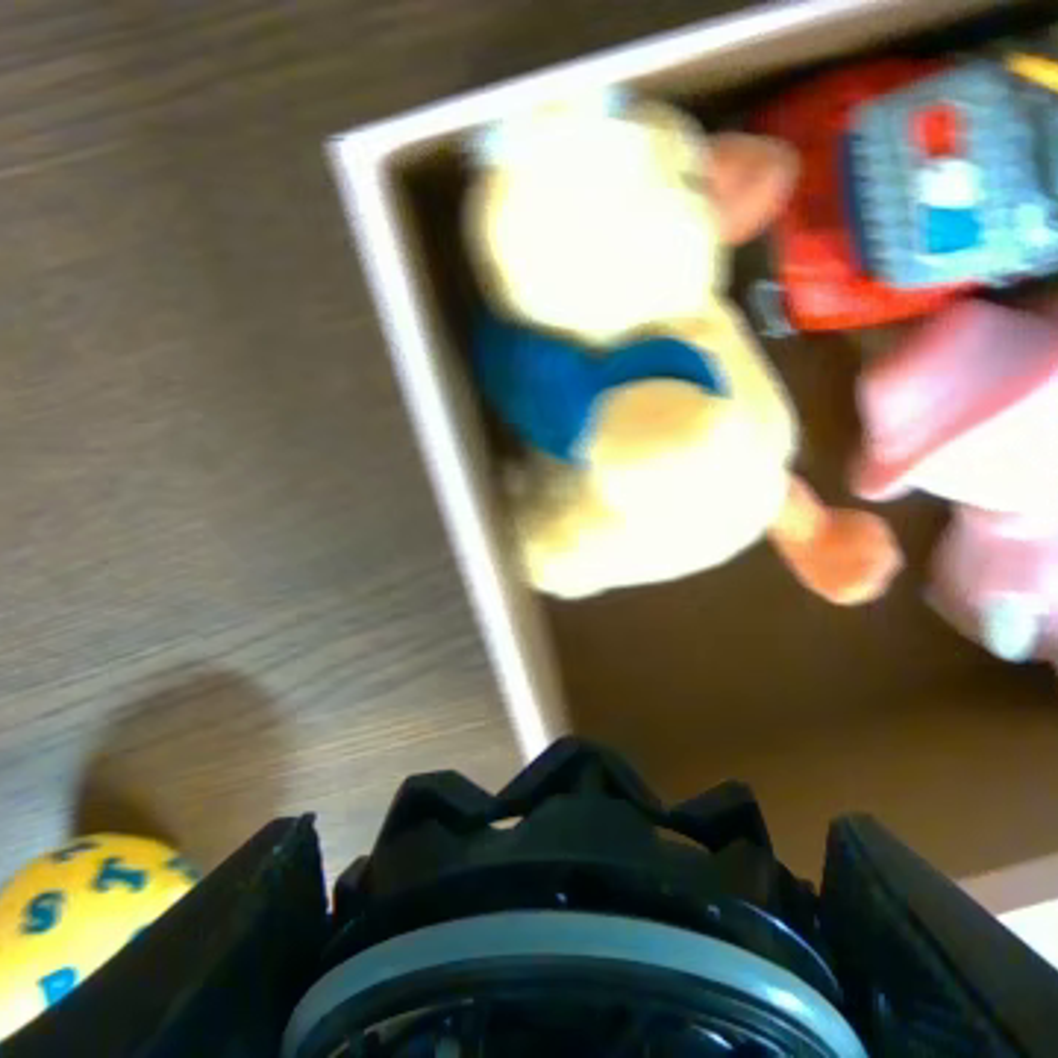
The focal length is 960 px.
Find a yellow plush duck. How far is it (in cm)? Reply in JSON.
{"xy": [627, 380], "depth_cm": 18.3}
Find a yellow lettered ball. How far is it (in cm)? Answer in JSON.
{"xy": [92, 891], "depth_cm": 25.9}
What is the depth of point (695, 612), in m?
0.29
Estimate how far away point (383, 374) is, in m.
0.27
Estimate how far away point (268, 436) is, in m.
0.27
